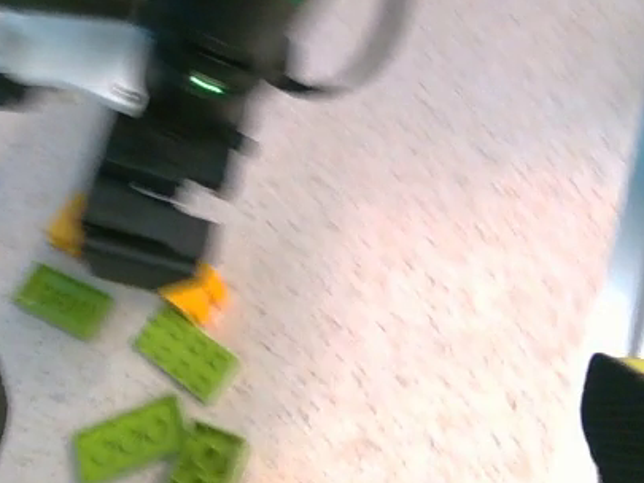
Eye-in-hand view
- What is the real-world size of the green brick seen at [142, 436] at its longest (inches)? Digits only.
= 2.5
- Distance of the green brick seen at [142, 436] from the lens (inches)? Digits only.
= 13.9
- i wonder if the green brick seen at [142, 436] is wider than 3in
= Nope
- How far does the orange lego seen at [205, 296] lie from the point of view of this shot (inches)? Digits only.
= 15.2
